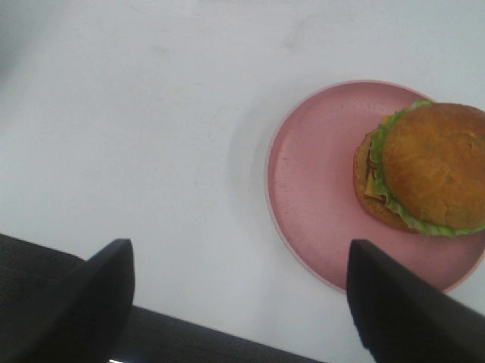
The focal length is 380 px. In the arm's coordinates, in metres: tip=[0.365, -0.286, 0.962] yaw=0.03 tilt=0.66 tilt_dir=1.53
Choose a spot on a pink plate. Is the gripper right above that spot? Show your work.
Pink plate: pixel (314, 190)
Where the gripper would land: (221, 274)
Gap right in the image ≈ 0.085 m
Gap up in the image ≈ 0.076 m
Image right, in the arm's axes = (cos(yaw), sin(yaw)) = (cos(0.03), sin(0.03)) = (1.000, 0.030)
Image up, in the arm's axes = (-sin(yaw), cos(yaw)) = (-0.030, 1.000)
Move = gap right × image right + gap up × image up = 0.085 × (1.000, 0.030) + 0.076 × (-0.030, 1.000) = (0.083, 0.079) m
New position = tip + move = (0.365, -0.286) + (0.083, 0.079) = (0.448, -0.207) m
Length of the move = √(0.083² + 0.079²) = 0.115 m
Lined up (within 0.02 m)? 0.115 ≥ 0.02, so no
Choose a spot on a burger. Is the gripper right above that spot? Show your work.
Burger: pixel (432, 170)
Where the gripper would land: (221, 274)
Gap right in the image ≈ 0.144 m
Gap up in the image ≈ 0.071 m
Image right, in the arm's axes = (cos(yaw), sin(yaw)) = (cos(0.03), sin(0.03)) = (1.000, 0.030)
Image up, in the arm's axes = (-sin(yaw), cos(yaw)) = (-0.030, 1.000)
Move = gap right × image right + gap up × image up = 0.144 × (1.000, 0.030) + 0.071 × (-0.030, 1.000) = (0.142, 0.075) m
New position = tip + move = (0.365, -0.286) + (0.142, 0.075) = (0.507, -0.211) m
Length of the move = √(0.142² + 0.075²) = 0.161 m
Lined up (within 0.02 m)? 0.161 ≥ 0.02, so no
